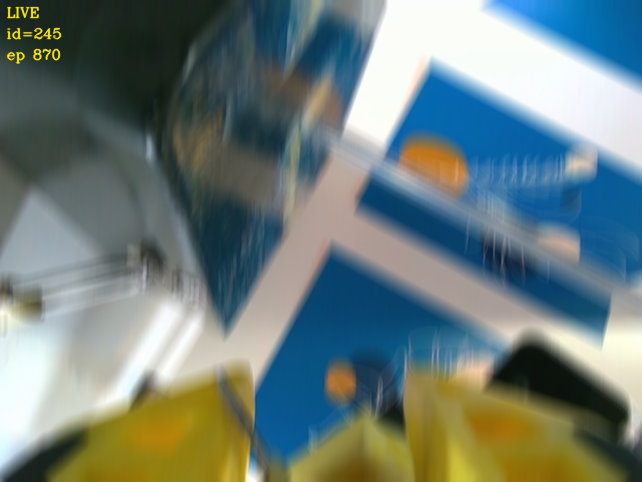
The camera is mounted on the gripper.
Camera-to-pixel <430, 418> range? 7.1 cm
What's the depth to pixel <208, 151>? 8.9 cm
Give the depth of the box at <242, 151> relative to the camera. 11.3 cm
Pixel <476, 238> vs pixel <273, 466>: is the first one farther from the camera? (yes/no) yes
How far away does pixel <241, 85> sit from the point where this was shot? 8.8 cm
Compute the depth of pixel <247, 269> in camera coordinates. 22.0 cm
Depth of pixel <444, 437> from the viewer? 6.3 cm
